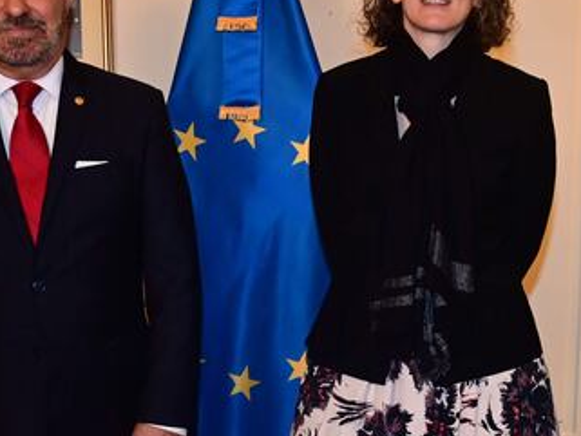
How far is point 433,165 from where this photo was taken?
64.9 inches

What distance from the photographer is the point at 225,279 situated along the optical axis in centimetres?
224

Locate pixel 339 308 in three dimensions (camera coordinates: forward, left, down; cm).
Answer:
(171, -10, 19)

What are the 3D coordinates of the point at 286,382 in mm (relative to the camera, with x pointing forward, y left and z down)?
(2279, 11, 454)

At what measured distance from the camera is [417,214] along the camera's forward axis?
5.42 feet

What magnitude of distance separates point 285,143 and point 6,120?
81cm

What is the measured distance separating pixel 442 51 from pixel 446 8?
88 millimetres

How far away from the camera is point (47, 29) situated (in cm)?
163

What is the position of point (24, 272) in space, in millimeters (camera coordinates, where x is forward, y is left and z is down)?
(1561, 503, 103)

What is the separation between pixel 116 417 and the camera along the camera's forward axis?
5.36ft

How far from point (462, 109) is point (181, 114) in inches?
34.5

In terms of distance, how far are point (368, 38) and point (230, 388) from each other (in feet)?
3.29

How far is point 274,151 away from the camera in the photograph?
2.25 m

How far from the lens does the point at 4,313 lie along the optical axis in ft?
5.16

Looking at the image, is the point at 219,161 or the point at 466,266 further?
the point at 219,161

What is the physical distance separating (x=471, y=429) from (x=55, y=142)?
99cm

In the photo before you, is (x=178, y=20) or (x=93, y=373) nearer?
(x=93, y=373)

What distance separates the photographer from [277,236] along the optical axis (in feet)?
7.34

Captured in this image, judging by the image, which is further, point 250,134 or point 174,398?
point 250,134

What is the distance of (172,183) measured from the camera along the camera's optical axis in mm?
1685

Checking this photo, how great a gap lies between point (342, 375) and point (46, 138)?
2.48 feet
